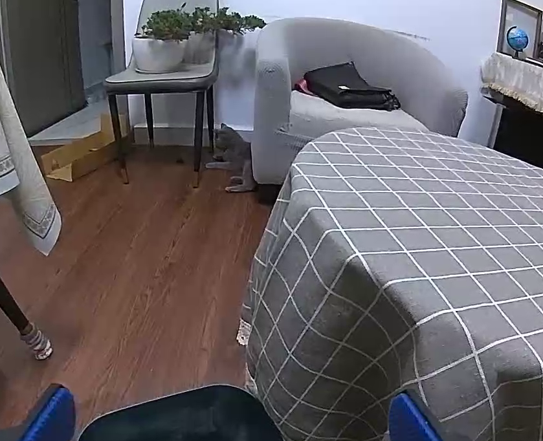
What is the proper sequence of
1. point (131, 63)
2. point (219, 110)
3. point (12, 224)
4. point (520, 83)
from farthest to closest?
1. point (219, 110)
2. point (131, 63)
3. point (520, 83)
4. point (12, 224)

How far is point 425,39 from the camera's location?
1.609 metres

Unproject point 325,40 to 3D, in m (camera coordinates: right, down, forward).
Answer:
(0.241, -0.765, 1.553)

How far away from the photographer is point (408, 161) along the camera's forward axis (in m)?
0.455

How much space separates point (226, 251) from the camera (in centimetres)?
116.8

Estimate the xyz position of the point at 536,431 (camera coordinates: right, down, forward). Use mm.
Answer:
(182, 128, 193)

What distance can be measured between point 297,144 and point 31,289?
91.0 centimetres

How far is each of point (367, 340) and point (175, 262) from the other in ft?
2.894

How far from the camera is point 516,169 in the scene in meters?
0.515

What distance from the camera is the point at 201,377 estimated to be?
2.505ft

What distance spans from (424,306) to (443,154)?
341mm

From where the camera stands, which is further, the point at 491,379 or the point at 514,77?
the point at 514,77

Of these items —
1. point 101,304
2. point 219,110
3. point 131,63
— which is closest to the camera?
point 101,304

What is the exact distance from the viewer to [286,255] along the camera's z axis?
333mm

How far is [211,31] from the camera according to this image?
152.6 centimetres

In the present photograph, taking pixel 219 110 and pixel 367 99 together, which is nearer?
pixel 367 99

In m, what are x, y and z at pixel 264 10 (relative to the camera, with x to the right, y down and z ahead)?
(-0.009, -0.949, 1.608)

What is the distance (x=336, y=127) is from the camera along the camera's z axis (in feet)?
4.062

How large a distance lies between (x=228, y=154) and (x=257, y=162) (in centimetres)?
47.4

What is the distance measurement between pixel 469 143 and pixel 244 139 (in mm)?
1310

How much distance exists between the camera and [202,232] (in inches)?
49.09

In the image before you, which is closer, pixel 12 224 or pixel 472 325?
pixel 472 325

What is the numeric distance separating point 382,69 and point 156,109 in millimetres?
1073
